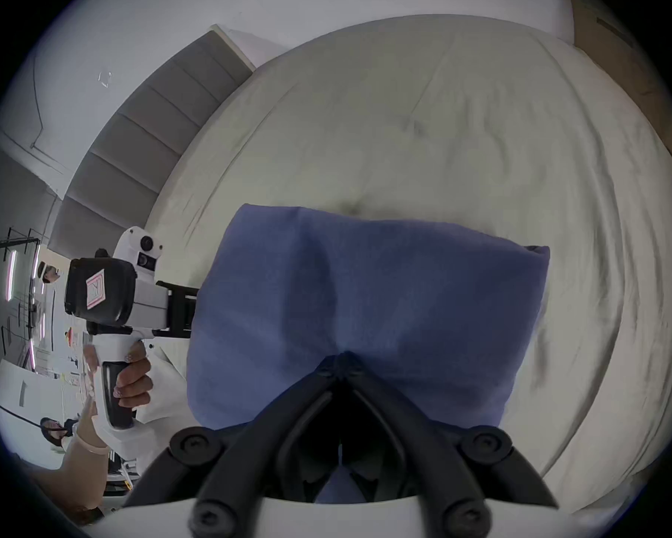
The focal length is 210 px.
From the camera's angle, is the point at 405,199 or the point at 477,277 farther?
the point at 405,199

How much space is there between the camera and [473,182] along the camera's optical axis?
0.124m

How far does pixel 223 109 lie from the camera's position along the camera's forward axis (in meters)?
0.530

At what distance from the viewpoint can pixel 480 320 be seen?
0.316 ft

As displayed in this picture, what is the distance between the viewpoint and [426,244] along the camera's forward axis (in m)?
0.117

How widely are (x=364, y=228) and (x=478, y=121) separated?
0.517 ft

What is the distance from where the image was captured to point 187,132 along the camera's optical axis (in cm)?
56.8

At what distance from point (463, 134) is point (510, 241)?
0.107 meters

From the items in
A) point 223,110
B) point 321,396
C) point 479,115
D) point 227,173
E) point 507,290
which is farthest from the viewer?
point 223,110

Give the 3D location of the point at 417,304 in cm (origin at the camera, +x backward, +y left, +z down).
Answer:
(-11.3, -4.6, 2.0)

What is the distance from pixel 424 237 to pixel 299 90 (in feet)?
1.227

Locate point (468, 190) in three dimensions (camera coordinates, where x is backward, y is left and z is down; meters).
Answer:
(-0.124, -0.094, -0.056)

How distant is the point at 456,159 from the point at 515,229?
0.071 meters

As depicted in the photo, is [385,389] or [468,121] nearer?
[385,389]

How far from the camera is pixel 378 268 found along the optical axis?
0.129 meters

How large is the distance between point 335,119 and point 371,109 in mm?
45

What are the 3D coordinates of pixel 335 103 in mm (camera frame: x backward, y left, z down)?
(-227, 2, -222)

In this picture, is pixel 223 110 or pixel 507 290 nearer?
pixel 507 290

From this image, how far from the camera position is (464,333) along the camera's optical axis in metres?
0.098

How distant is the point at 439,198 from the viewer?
0.133 metres

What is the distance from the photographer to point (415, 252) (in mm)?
120

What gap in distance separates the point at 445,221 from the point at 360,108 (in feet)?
0.591

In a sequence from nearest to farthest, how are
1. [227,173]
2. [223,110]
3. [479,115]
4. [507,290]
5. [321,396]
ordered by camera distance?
[321,396] → [507,290] → [479,115] → [227,173] → [223,110]
